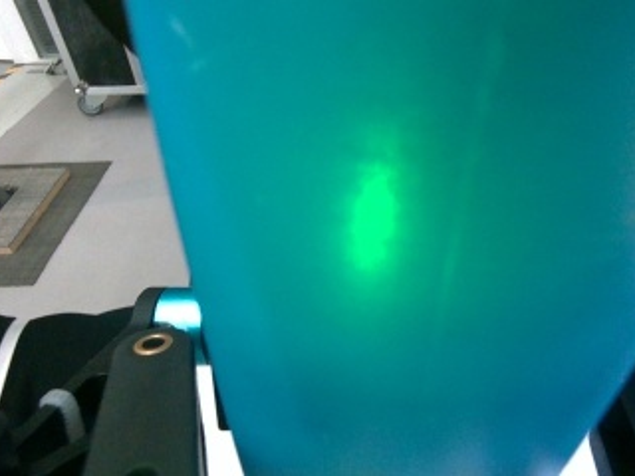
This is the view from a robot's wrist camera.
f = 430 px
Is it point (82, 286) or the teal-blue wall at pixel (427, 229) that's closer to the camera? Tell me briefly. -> Going with the teal-blue wall at pixel (427, 229).
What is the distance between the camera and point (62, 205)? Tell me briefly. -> Maybe 1479 millimeters.
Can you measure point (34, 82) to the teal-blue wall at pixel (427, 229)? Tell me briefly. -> Roughly 2867 millimeters in a straight line.
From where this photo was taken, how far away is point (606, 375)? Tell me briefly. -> It's about 60 millimeters away.
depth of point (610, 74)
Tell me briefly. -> It's roughly 37 millimeters from the lens.
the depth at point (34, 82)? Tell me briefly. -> Roughly 2329 millimeters.
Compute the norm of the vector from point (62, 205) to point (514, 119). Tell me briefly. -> Somewhere around 1691 millimeters.
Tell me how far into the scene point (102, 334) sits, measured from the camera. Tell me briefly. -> The camera is 337 millimeters from point (102, 334).
